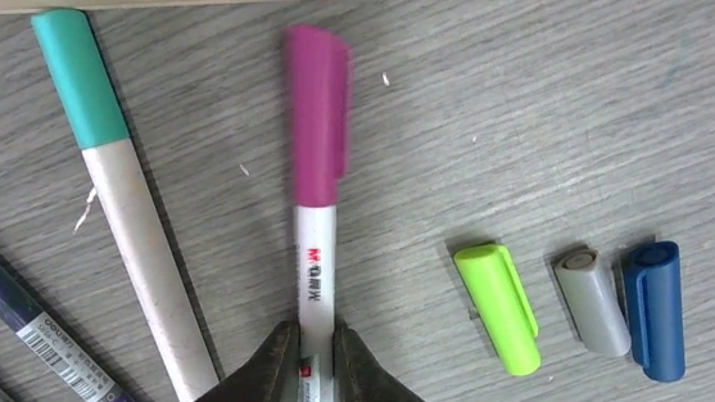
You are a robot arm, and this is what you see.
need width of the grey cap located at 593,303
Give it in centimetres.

1.3 centimetres

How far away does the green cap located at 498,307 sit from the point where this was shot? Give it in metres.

0.137 metres

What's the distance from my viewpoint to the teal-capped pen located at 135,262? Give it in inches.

5.2 inches

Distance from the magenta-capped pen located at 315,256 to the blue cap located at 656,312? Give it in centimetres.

9.6 centimetres

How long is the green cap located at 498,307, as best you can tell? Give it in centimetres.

4.2 centimetres

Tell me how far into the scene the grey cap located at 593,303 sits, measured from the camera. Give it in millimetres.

137 millimetres

